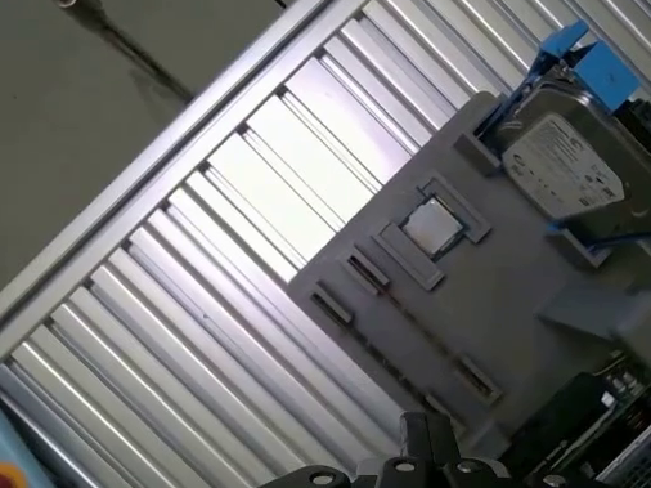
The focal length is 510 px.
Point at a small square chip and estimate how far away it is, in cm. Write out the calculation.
Location: (427, 227)
Opposite edges: (415, 210), (449, 244)
Span in pixels = √((449 − 415)² + (244 − 210)²) = 48 px
Actual span ≈ 3.4 cm
Distance = focal length × actual span / span in pixels = 510 × 3.4 / 48 = 36.1 cm
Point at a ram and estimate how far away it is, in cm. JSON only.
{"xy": [604, 402], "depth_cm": 29.9}
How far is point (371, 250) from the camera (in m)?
0.360
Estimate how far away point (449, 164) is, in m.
0.364
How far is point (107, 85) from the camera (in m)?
1.030
